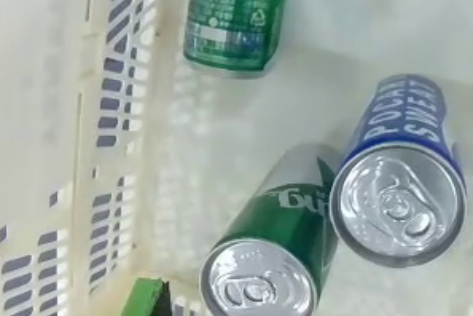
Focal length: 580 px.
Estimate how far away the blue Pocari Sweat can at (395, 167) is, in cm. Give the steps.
Real span ≈ 4.8 cm
Edge pixels: (347, 148), (465, 196)
Span in the image = √((465 - 347)² + (196 - 148)²) = 127 px
Distance from the camera = focal length × real span / span in the image = 580 × 4.8 / 127 = 21.9 cm
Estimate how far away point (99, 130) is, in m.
0.303
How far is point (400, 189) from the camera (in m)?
0.208
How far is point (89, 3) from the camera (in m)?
0.258
